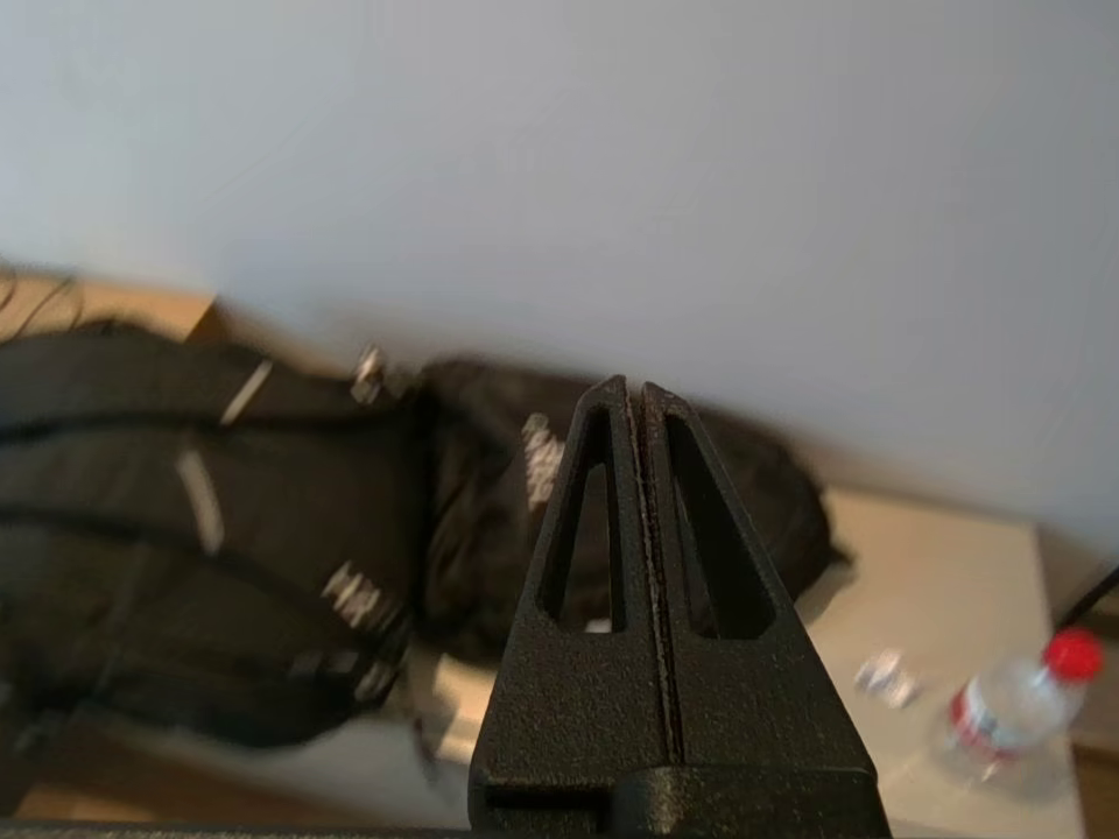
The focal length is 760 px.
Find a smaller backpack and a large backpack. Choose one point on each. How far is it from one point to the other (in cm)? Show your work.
Smaller backpack: pixel (495, 406), depth ≈ 72.2 cm
Large backpack: pixel (128, 528), depth ≈ 52.9 cm
Difference in the image plane ≈ 25.7 cm
Depth difference = 72.2 - 52.9 = 19.3 cm
Straight-line distance = √(difference in the image plane² + depth difference²) = √(25.7² + 19.3²) = 32.1 cm
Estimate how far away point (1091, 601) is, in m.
0.88
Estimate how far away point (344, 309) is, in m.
0.78
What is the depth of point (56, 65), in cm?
61.6
